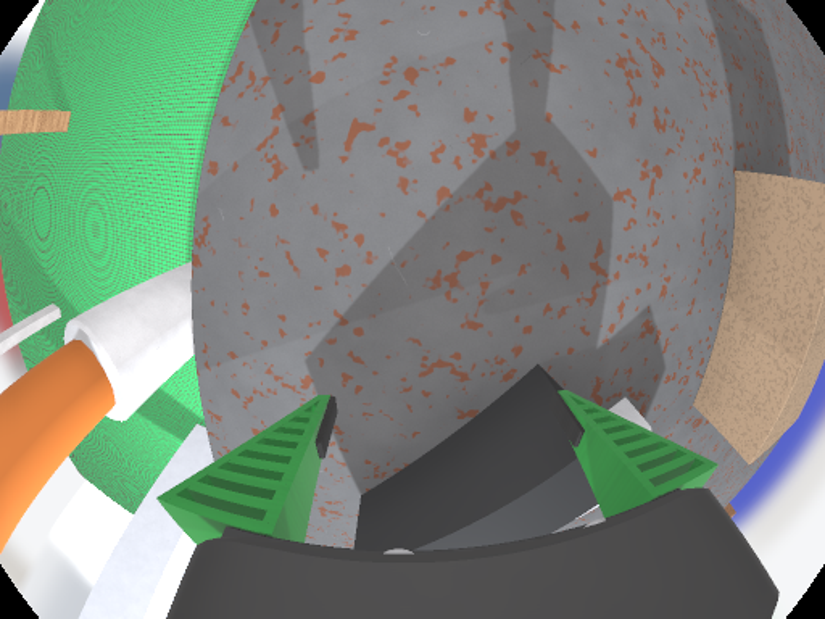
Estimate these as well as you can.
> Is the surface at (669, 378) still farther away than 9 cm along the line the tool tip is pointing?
no
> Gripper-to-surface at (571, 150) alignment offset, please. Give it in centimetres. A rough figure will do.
right by 6 cm; up by 10 cm
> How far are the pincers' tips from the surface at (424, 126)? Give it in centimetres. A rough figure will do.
11 cm
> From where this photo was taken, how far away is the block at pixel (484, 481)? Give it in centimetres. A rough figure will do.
12 cm
